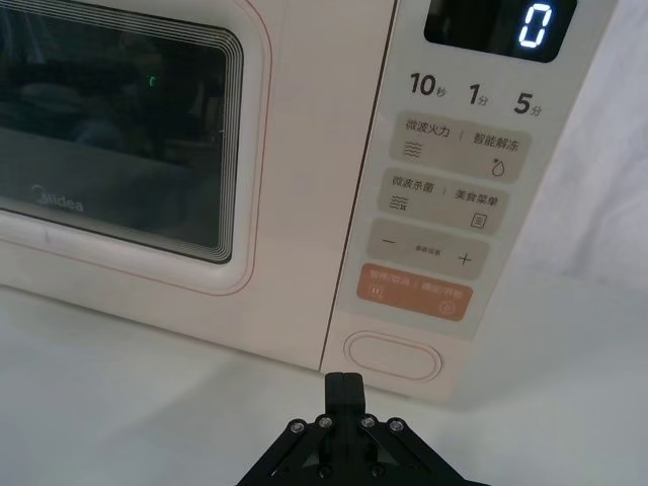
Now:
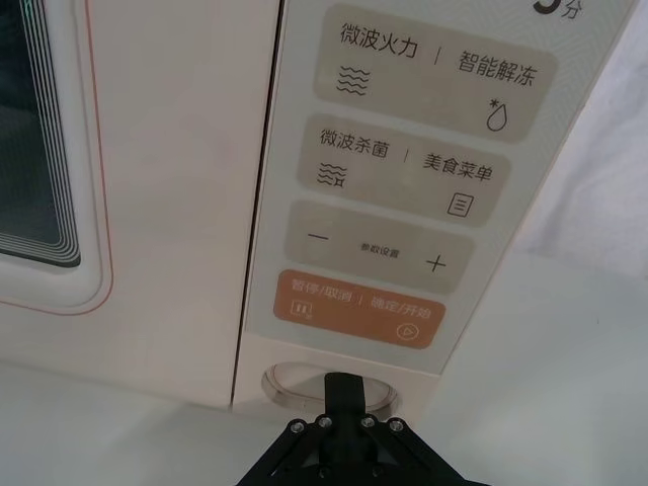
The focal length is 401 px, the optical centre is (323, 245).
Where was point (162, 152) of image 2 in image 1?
[295, 190]
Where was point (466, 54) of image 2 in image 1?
[477, 134]
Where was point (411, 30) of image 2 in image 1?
[446, 122]
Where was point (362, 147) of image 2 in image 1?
[417, 186]
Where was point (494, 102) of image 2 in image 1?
[496, 160]
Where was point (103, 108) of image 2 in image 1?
[263, 165]
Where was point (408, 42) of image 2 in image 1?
[444, 128]
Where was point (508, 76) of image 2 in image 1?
[503, 145]
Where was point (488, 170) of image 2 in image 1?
[495, 199]
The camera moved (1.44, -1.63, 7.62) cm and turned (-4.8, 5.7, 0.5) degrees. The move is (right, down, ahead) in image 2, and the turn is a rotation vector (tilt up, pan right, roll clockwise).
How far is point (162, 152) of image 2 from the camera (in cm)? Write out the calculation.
Match in image 1: (295, 190)
Lens distortion: small
Without the rotation = (295, 190) rotated by (4.8, -5.7, -0.5) degrees = (253, 155)
Parallax in x = 253 - 162 = 91 px
Pixels from centre = 253 - 323 = -70 px
Depth = (focal length × move right - pixels from centre × move ahead) / parallax = (401 × 1.44 - (-70) × 7.62) / 91 = (577.44 - (-533.4)) / 91 = 1110.84 / 91 = 12.2 cm
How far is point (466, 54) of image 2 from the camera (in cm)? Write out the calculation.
Match in image 1: (477, 134)
Lens distortion: small
Without the rotation = (477, 134) rotated by (4.8, -5.7, -0.5) degrees = (435, 100)
Parallax in y = 100 - 54 = 46 px
Pixels from centre = 100 - 245 = -145 px
Depth = (focal length × move down - pixels from centre × move ahead) / parallax = (401 × (-1.63) - (-145) × 7.62) / 46 = (-653.63 - (-1104.9)) / 46 = 451.27 / 46 = 9.8 cm
